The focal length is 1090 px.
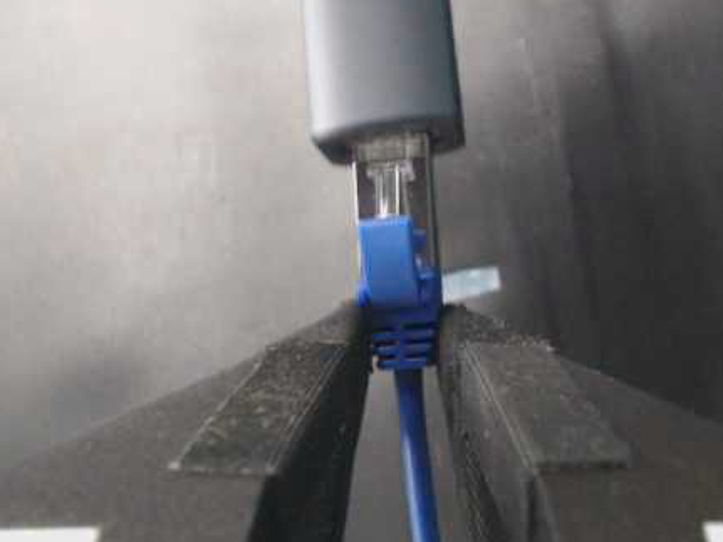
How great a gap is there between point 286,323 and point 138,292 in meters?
0.039

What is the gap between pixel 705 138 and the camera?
0.236 m

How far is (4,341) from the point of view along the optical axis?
0.266 m

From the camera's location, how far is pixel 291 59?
10.54 inches

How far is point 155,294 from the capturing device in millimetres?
261

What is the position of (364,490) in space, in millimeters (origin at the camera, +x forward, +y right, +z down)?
(233, 1, 47)

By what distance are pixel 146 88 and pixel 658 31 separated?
12.5 cm

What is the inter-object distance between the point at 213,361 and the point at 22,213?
6.6cm

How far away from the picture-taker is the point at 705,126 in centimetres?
23.7

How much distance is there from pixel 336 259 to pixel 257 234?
2.1 centimetres

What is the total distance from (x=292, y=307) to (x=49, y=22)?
0.343 feet

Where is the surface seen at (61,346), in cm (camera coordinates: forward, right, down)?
(26.2, -7.2, 1.8)

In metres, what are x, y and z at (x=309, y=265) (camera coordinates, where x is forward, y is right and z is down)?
(0.252, -0.012, -0.001)

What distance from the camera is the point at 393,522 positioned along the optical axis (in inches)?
9.04

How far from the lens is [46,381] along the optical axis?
26.0cm

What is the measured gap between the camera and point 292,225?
257 mm

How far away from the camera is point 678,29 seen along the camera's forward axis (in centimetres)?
24.3

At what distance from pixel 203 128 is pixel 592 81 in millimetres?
94
